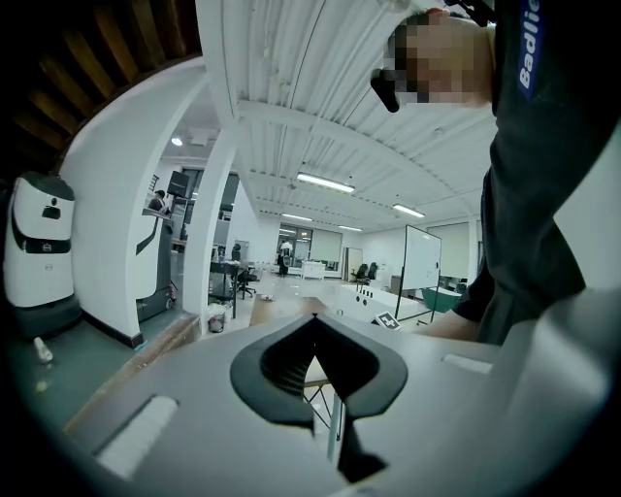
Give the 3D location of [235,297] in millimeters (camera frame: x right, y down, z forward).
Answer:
(-1184, 834, 1983)

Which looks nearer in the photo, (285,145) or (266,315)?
(266,315)

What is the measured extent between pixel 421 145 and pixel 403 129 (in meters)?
0.437

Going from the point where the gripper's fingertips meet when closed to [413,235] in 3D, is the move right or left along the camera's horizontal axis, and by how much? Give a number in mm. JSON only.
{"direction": "right", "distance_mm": 1396}

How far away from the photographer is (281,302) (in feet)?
3.781

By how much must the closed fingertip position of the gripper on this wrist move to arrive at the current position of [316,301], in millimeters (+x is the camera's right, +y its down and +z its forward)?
(22, 491, 1184)

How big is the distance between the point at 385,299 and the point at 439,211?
10.529 ft

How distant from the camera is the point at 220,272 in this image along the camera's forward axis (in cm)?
192.0

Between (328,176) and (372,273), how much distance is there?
383.3cm

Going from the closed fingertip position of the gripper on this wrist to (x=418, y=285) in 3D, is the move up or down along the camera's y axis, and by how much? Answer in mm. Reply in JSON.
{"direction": "down", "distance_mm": 592}

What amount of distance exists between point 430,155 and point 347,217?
3348 mm

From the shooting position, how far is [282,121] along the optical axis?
1472 mm

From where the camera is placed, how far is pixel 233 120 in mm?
1361

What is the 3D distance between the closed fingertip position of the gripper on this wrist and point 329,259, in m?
5.469

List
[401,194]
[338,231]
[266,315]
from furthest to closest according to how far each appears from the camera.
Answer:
[338,231]
[401,194]
[266,315]

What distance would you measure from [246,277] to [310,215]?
116.60 inches

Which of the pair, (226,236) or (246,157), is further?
(226,236)

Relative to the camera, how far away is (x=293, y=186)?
9.861 feet

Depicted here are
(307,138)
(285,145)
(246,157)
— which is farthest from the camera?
(246,157)

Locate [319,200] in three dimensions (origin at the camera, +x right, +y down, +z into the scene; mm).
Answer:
(188, -1286, 4345)

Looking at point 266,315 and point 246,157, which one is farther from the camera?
point 246,157

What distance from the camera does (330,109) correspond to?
1412 millimetres

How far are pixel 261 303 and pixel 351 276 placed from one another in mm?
5121

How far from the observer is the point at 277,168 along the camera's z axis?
2.931 m

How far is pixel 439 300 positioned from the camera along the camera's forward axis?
2.901 metres

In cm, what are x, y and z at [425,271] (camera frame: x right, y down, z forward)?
(174.4, 44.9, 193.4)

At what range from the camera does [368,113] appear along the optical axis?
1.371 m
